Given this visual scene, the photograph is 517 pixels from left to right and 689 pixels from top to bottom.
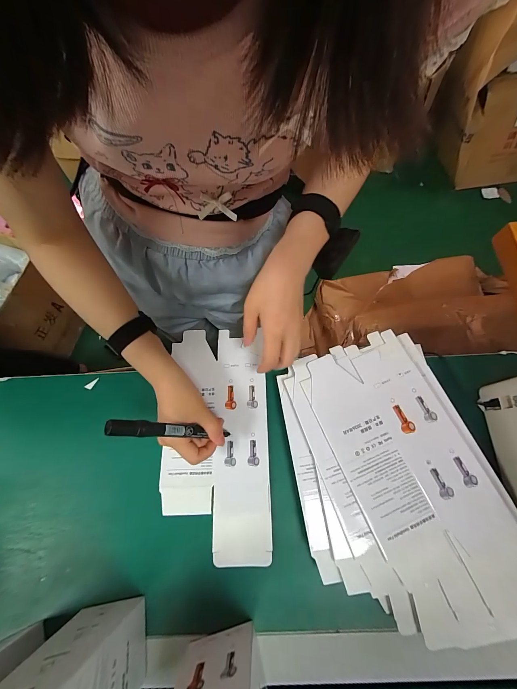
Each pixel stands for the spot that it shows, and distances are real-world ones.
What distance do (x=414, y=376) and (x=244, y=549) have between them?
28.4 centimetres

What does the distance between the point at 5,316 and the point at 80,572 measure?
37.07 inches

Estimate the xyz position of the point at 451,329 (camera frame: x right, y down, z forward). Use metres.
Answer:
(0.600, -0.047, 0.864)

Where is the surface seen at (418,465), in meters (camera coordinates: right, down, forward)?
(0.174, 0.131, 0.303)

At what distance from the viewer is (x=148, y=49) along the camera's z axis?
0.131 meters

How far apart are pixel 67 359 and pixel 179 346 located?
1.065m

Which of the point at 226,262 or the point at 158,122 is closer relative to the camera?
the point at 158,122

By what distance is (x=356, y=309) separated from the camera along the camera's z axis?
1086 millimetres

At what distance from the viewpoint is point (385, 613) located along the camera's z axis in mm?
287

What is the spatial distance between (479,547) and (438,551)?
0.124 ft

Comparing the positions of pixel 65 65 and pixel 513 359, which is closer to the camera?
pixel 65 65

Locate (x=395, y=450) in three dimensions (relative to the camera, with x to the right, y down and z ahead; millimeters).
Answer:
(152, 117, 308)

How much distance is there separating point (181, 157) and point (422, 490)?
0.389m

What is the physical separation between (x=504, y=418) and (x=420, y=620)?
0.762 ft

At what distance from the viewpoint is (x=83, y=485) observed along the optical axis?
390 mm

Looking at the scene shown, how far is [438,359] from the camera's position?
0.394 metres

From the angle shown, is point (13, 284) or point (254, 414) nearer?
point (254, 414)

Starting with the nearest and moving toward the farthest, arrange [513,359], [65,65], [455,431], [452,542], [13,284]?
[65,65]
[452,542]
[455,431]
[513,359]
[13,284]

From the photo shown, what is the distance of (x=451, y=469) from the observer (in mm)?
298

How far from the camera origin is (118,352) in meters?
0.335

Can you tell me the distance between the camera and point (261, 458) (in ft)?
1.163

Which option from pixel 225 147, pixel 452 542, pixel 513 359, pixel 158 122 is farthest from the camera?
pixel 513 359

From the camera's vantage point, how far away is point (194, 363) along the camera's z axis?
15.89 inches
